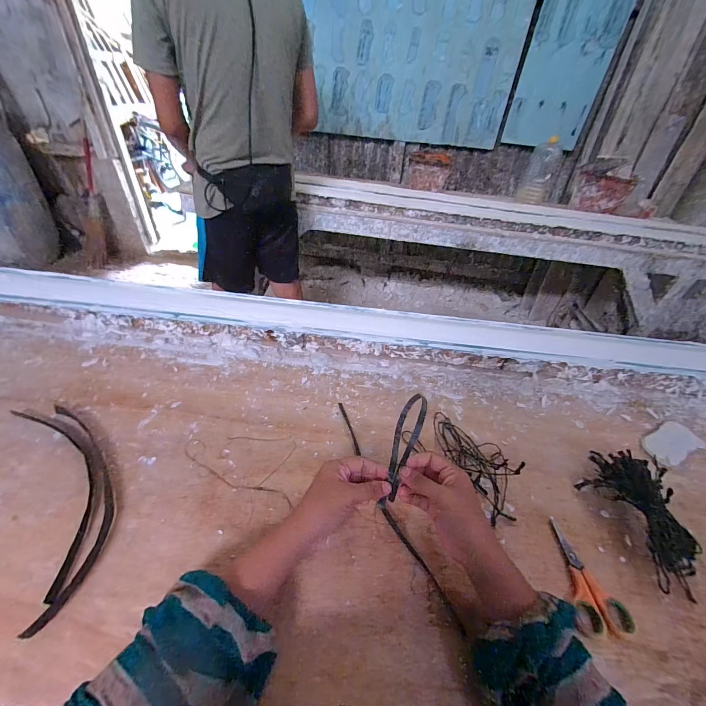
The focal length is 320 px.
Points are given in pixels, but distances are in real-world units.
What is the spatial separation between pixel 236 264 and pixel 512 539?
1.117 metres

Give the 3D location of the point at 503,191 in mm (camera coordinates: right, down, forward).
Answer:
(971, -1041, 2091)

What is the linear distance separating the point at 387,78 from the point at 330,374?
6.454ft

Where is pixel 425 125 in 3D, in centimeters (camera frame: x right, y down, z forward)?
(42.0, -132.5, 188.8)

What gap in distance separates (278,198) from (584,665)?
1.232 metres

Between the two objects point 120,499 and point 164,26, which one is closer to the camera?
point 120,499

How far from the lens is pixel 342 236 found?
2.331 m

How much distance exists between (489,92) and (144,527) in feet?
7.665

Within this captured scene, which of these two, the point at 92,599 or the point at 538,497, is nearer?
the point at 92,599

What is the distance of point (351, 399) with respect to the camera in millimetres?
546

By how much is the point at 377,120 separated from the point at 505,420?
2.002 metres

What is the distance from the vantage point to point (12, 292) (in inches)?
24.36

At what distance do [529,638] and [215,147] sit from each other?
3.948 ft

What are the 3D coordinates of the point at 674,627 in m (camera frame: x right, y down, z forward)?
(0.342, 0.291, 0.344)

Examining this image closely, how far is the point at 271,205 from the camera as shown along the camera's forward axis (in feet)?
3.611

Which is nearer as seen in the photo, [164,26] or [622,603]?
[622,603]

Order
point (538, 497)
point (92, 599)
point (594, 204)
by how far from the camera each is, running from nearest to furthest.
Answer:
point (92, 599) → point (538, 497) → point (594, 204)

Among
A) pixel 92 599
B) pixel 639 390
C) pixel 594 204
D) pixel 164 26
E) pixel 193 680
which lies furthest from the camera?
pixel 594 204

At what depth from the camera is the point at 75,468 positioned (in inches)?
16.12

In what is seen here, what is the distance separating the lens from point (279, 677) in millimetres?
292

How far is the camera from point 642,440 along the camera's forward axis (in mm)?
529

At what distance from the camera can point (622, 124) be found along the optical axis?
5.552 ft

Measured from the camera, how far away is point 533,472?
460mm
